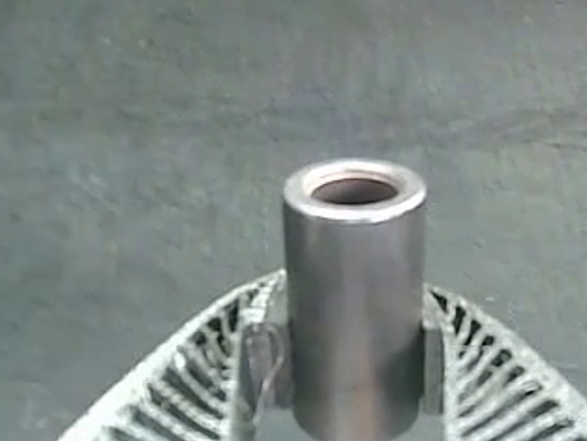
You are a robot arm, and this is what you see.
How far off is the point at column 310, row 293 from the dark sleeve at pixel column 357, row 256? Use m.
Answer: 0.010 m.
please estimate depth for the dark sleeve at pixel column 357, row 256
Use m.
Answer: 0.109 m.
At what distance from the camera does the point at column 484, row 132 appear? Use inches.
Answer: 10.3 in.
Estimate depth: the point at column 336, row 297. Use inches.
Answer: 4.4 in.
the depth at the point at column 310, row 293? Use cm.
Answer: 11.5 cm.
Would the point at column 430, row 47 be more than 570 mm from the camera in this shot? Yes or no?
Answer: No.
